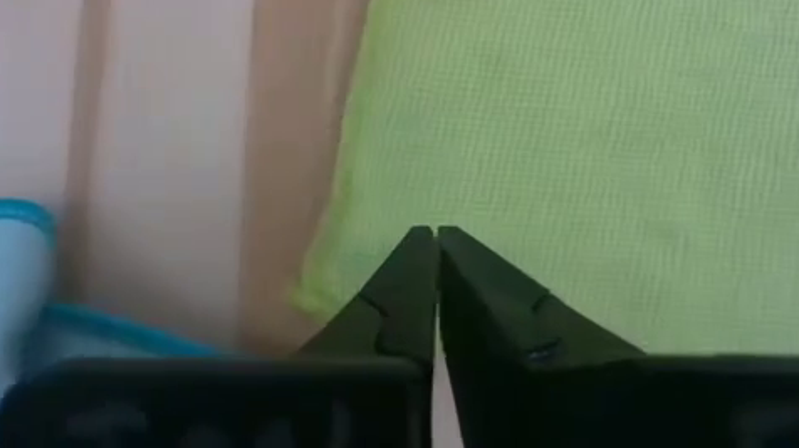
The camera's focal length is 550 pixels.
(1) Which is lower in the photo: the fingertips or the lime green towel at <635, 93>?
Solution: The fingertips.
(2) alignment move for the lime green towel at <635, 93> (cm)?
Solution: Right: 5.4 cm, up: 2.1 cm.
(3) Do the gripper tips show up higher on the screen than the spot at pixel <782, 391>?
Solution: Yes.
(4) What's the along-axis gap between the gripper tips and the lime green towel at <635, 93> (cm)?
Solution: 4.0 cm.
